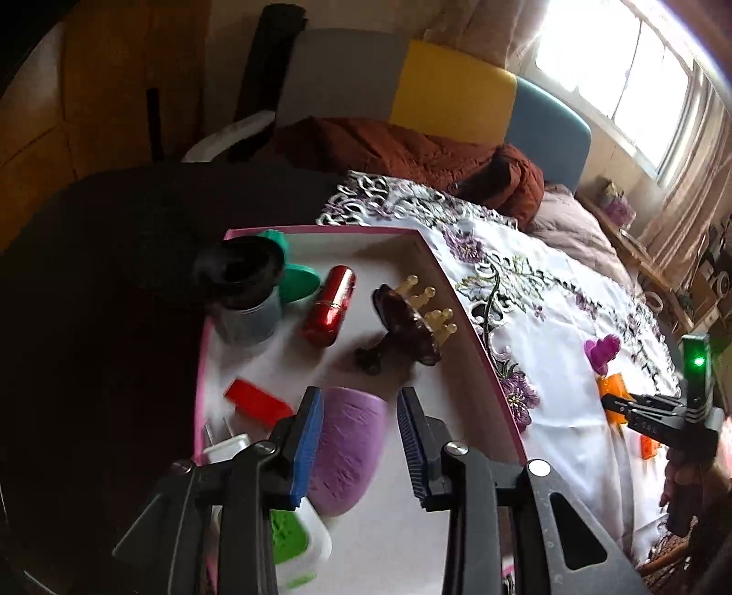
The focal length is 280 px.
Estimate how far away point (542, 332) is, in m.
0.269
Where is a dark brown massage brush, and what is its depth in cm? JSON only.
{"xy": [406, 320], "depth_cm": 16.5}
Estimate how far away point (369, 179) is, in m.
0.374
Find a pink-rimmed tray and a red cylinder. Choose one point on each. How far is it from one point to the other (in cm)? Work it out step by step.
Pink-rimmed tray: at (466, 320), depth ~ 20.9 cm
Red cylinder: at (330, 305), depth ~ 20.1 cm
Difference in the image plane ~ 10.5 cm
Depth difference = 20.9 - 20.1 = 0.8 cm
Distance = sqrt(difference in the image plane**2 + depth difference**2) = sqrt(10.5**2 + 0.8**2) = 10.5 cm
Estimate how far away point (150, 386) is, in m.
0.159
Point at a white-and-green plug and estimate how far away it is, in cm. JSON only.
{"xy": [293, 539], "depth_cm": 9.1}
